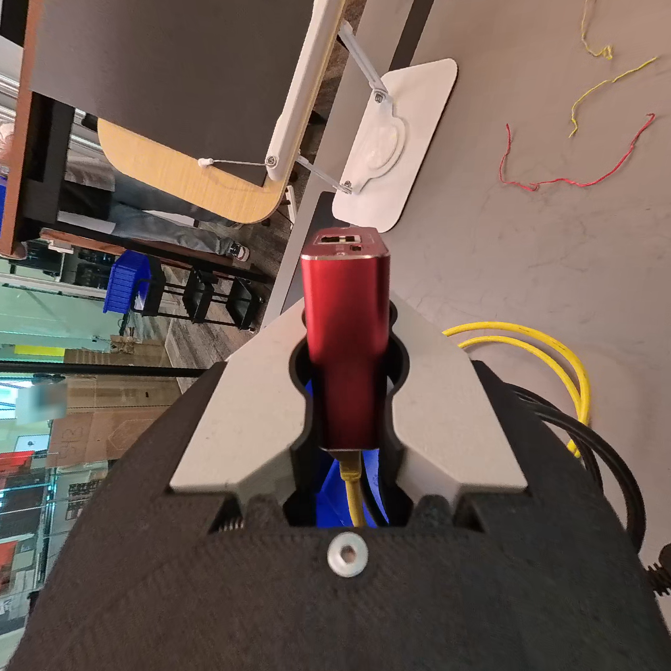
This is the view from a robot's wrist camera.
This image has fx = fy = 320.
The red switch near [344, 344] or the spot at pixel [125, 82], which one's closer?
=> The red switch near [344, 344], I think.
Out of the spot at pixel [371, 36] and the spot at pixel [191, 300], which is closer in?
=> The spot at pixel [371, 36] is closer to the camera.
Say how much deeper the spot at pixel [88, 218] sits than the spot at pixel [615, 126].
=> 166.9 cm.
